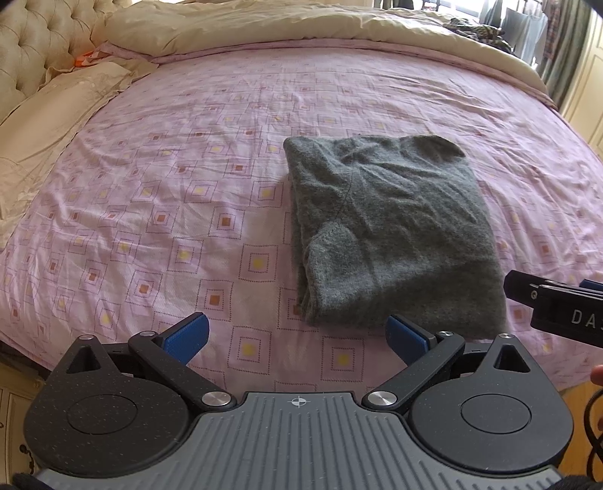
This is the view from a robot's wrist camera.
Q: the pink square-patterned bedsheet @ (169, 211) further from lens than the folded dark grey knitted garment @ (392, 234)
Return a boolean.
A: True
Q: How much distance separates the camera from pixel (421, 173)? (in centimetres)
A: 26.9 centimetres, roughly.
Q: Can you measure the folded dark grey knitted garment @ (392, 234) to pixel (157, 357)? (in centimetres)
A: About 20.9 centimetres.
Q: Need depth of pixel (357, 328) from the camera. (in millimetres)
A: 230 millimetres, roughly.
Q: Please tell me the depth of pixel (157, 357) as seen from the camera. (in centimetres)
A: Estimated at 7.5 centimetres.
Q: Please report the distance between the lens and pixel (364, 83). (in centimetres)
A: Somewhere near 49.7 centimetres.
